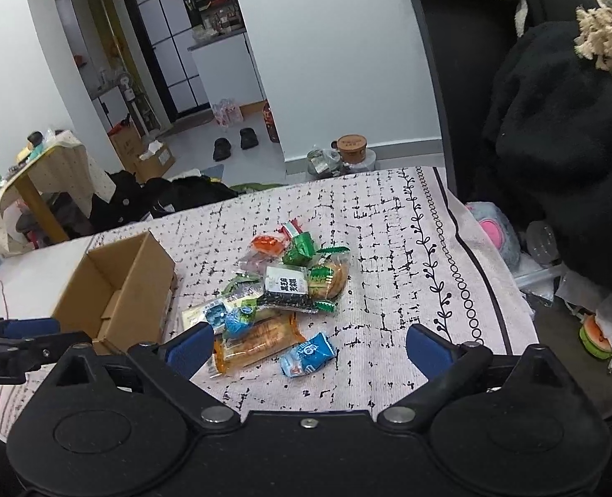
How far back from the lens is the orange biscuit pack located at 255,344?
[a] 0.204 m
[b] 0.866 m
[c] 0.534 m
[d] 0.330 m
[d] 0.330 m
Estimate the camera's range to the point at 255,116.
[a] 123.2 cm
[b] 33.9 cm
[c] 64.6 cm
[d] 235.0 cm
[d] 235.0 cm
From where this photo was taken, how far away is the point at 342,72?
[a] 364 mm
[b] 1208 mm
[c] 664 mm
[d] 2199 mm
[b] 1208 mm
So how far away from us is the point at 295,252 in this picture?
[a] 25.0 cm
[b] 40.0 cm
[b] 40.0 cm
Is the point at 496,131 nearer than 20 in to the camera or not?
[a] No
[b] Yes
[b] Yes
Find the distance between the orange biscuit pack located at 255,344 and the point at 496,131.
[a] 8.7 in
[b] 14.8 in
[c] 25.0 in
[b] 14.8 in
